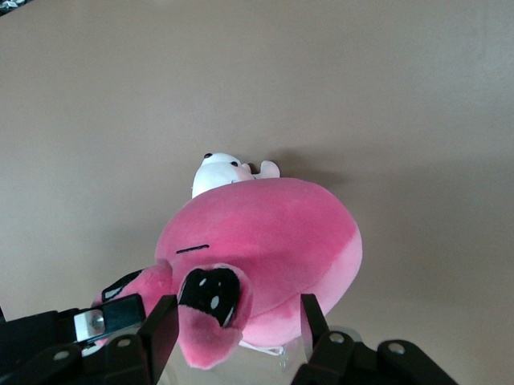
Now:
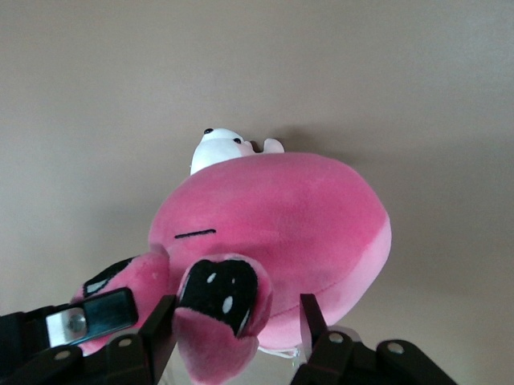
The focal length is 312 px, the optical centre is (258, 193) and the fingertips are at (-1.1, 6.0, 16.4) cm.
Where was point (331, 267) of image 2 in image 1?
[304, 274]
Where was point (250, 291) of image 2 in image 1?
[233, 292]
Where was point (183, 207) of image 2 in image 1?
[183, 227]
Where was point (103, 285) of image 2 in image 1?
[118, 291]
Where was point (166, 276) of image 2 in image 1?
[169, 284]
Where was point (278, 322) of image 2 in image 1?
[262, 321]
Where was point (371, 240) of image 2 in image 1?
[340, 251]
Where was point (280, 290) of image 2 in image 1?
[261, 293]
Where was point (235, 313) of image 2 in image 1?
[221, 309]
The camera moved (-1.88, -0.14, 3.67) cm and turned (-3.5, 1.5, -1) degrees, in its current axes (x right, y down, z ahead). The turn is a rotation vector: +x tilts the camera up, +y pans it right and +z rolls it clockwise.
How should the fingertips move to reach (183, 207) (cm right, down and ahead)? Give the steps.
Same point in image 1: (183, 227)
Lens distortion: small
With the camera's turn undone = (183, 227) rotated by (3.5, -1.5, 1) degrees = (174, 207)
Disparity in x = 174 - 183 = -9 px, too small to triangulate
Depth ≈ 19.0 cm
Right of the camera = (x - centre x) · depth / focal length = (183 - 258) · 19.0 / 312 = -4.6 cm
Down from the camera = (y - centre y) · depth / focal length = (207 - 193) · 19.0 / 312 = 0.9 cm
Offset = (right, down, depth) - fingertips = (-4.6, 0.9, 19.0) - (-1.1, 6.0, 16.4) = (-3.5, -5.1, 2.6) cm
Would the fingertips close on that exact spot? no
